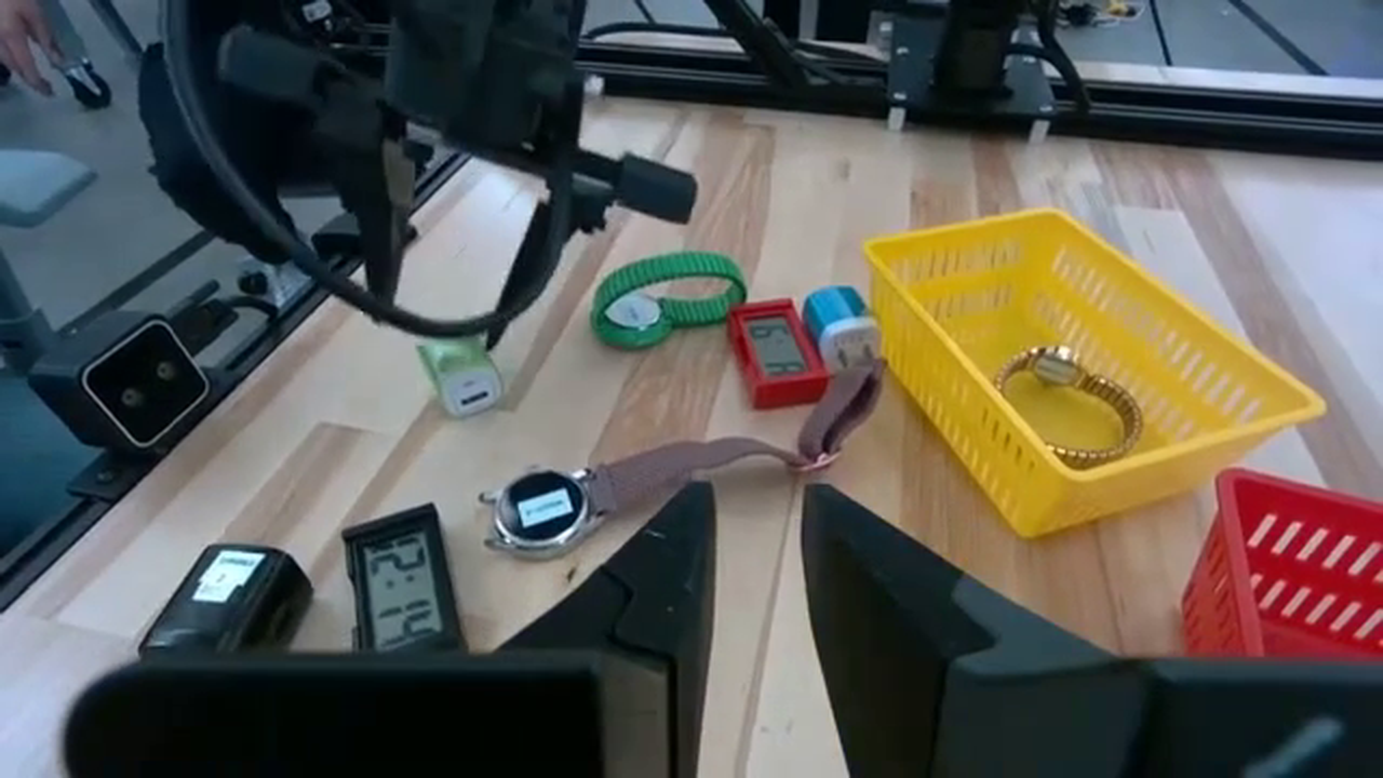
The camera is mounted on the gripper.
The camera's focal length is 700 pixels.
camera to the red gadget seen at <774, 353> distance pls
A: 17.3 cm
B: 8.7 cm
C: 34.2 cm
D: 4.4 cm
-> C
camera to the green watch seen at <636, 316> distance pls
A: 25.6 cm
B: 51.2 cm
C: 72.5 cm
D: 36.2 cm
-> D
camera to the brown strap seen at <655, 472> distance pls
A: 45.1 cm
B: 28.5 cm
C: 18.0 cm
-> B
camera to the yellow basket seen at <1001, 284> distance pls
A: 88.2 cm
B: 23.0 cm
C: 36.0 cm
D: 56.3 cm
-> C
Along its longest axis, how long is the green watch seen at <636, 316>?
A: 16.5 cm
B: 34.4 cm
C: 7.9 cm
-> C
